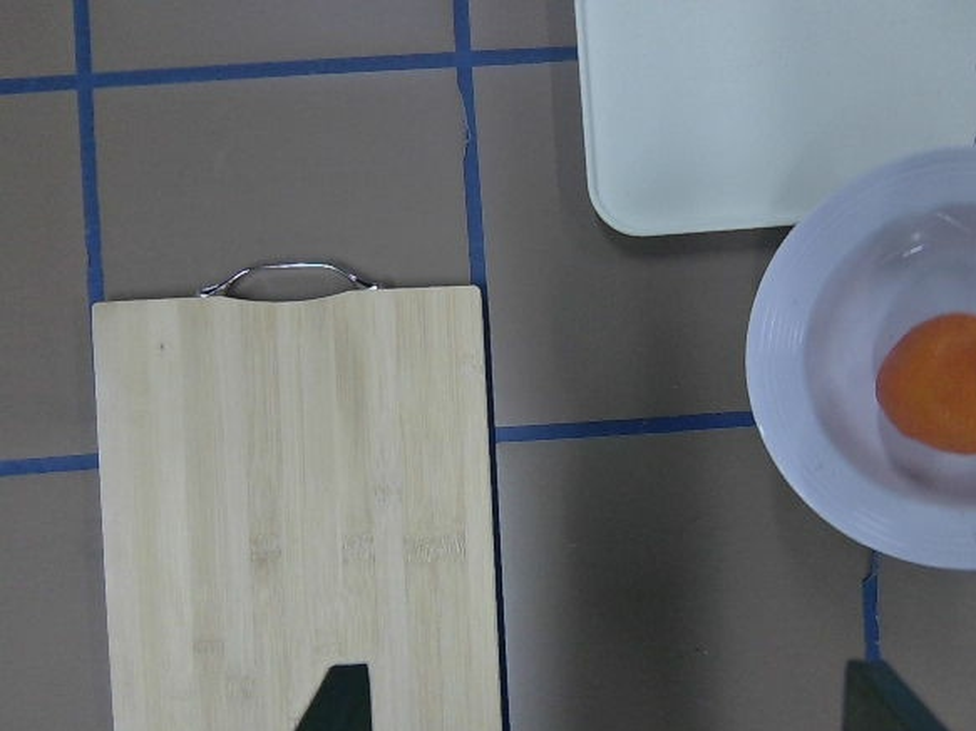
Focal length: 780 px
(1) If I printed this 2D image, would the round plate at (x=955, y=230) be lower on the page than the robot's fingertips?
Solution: No.
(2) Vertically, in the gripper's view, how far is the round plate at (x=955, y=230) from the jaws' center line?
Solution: I'd say 12.6cm up.
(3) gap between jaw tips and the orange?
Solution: Close to 35.0cm.
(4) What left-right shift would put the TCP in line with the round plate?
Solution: 22.7cm to the right, roughly.
